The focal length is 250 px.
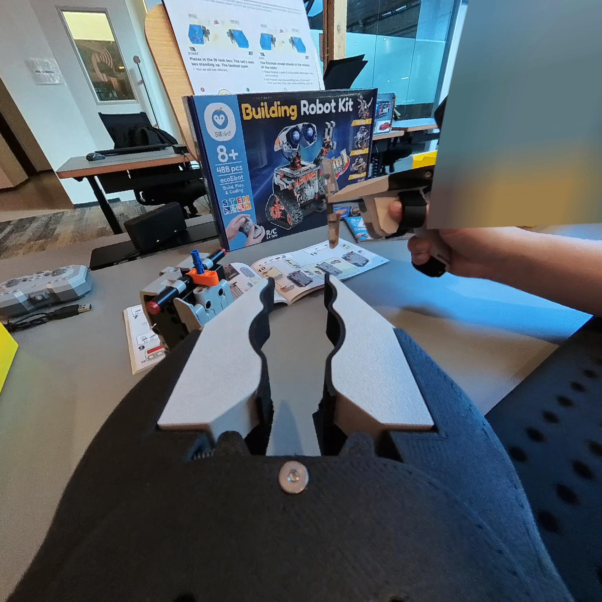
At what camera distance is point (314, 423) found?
19.8cm

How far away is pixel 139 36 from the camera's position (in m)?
3.065

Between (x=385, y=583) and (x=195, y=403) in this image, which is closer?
(x=385, y=583)

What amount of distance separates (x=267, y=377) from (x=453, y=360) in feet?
0.738

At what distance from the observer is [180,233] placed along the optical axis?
0.552m

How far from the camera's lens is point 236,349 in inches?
3.37

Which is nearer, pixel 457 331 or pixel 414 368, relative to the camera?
pixel 414 368

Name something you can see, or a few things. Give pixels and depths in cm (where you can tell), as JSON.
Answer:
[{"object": "kit box", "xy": [283, 162], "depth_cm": 42.6}, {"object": "USB cable", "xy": [58, 314]}, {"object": "booklet", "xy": [312, 270], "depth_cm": 37.9}, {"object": "grey table", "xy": [65, 391], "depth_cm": 23.7}]

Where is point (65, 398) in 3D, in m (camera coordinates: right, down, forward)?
(-0.215, 0.089, 0.230)

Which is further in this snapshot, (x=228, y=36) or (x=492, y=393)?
(x=228, y=36)

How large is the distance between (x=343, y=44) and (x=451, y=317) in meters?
3.520

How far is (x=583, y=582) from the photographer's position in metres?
0.112

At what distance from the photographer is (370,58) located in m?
4.173

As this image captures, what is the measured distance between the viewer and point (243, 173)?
404mm

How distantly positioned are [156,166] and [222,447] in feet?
6.054

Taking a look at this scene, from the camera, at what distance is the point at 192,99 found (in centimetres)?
32.7

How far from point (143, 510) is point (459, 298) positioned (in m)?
0.353

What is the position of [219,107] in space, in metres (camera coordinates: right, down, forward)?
(-0.112, -0.264, 0.345)
